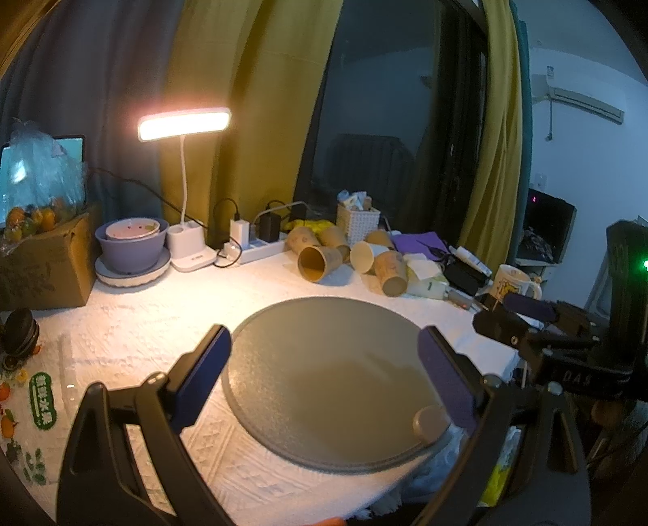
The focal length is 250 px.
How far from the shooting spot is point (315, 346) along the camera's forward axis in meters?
0.339

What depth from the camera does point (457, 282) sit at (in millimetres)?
574

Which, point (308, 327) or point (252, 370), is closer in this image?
point (252, 370)

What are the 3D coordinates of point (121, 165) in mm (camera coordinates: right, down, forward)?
(-441, -214, 377)

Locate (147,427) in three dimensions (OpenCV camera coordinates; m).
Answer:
(-0.050, 0.046, 0.045)

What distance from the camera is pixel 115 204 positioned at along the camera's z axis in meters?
0.404

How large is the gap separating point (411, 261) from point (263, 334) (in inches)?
14.53

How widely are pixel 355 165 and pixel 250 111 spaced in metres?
0.534

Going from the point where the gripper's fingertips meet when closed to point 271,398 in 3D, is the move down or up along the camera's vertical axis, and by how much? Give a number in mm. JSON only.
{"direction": "down", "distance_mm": 116}

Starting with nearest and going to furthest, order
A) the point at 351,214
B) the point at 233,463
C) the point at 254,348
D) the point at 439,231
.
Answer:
the point at 233,463 < the point at 254,348 < the point at 351,214 < the point at 439,231

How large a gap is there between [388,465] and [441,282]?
0.396 metres

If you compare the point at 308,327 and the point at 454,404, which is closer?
the point at 454,404

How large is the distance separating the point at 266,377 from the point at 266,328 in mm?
94

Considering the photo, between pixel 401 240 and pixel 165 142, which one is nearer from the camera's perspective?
pixel 165 142

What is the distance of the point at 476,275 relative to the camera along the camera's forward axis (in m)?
0.590

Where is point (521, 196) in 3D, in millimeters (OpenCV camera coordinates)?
(1042, -354, 972)

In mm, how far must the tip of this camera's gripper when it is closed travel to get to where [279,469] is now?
166

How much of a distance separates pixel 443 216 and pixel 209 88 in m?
1.195

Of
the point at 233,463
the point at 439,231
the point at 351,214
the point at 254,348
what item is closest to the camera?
the point at 233,463

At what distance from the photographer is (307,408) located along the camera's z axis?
24.2cm

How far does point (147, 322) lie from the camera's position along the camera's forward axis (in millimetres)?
299

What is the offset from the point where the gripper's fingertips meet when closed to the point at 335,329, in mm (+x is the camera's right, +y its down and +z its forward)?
(18, 69, 249)

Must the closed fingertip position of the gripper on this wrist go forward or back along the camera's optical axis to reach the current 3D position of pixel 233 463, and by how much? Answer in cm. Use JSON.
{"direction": "forward", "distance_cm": 3.2}

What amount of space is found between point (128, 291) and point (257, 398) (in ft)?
1.031

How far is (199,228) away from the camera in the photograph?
501mm

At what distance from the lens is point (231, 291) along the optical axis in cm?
43.0

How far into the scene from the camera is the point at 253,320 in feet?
1.193
